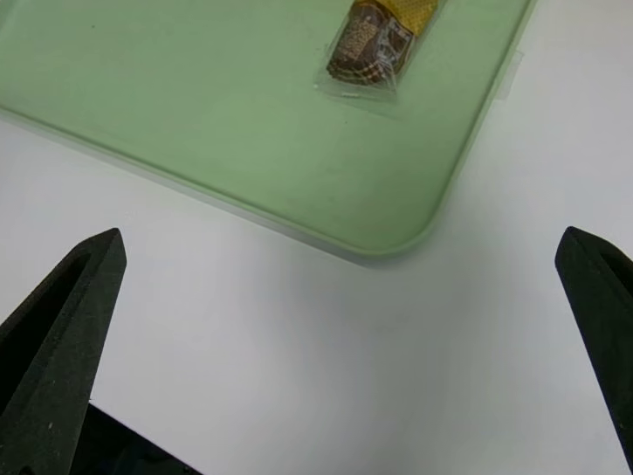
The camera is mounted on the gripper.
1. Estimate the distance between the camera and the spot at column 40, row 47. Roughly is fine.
42 cm
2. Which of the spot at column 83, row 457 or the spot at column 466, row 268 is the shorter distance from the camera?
The spot at column 466, row 268
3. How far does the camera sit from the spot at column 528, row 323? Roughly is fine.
28 cm
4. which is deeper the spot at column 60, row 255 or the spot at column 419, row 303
The spot at column 60, row 255
